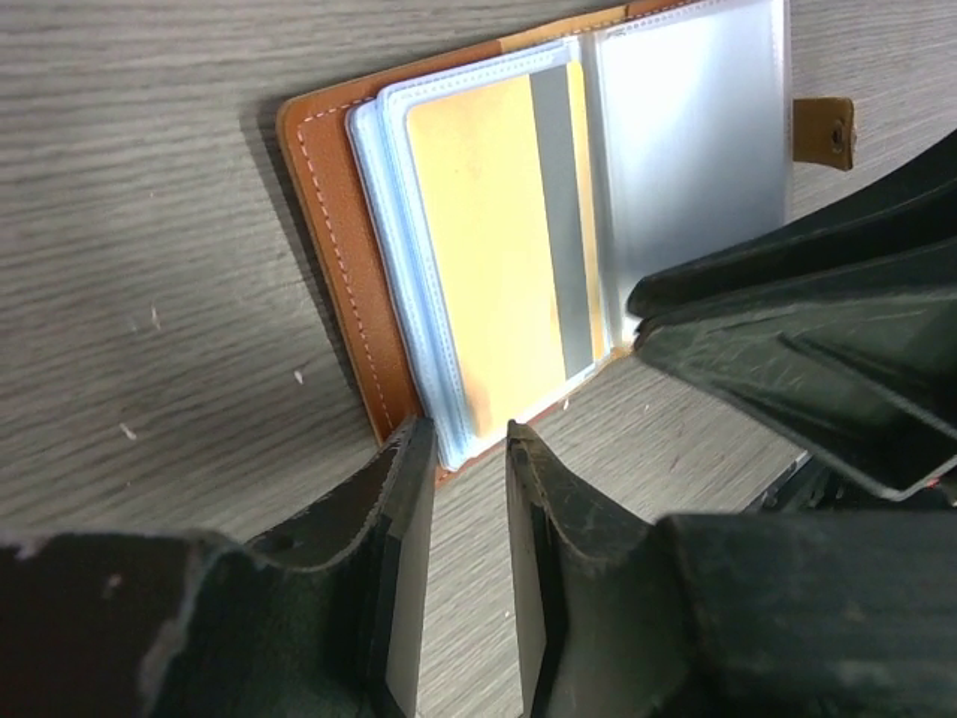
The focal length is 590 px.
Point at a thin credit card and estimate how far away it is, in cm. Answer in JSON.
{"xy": [500, 148], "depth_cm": 13.6}
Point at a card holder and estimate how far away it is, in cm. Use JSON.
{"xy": [314, 138], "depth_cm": 11.3}
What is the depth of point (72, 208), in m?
0.095
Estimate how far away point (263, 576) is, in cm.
4.1
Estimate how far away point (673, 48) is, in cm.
16.6
